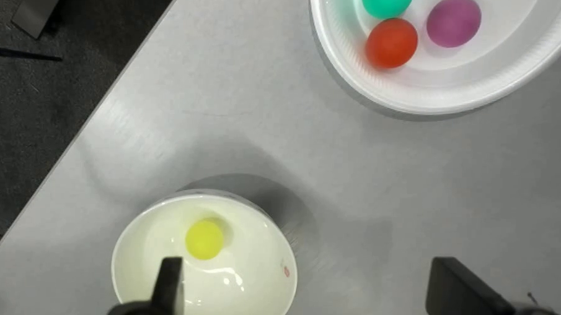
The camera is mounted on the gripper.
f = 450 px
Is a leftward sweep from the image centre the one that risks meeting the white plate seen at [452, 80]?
No
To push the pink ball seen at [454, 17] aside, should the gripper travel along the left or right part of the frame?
Right
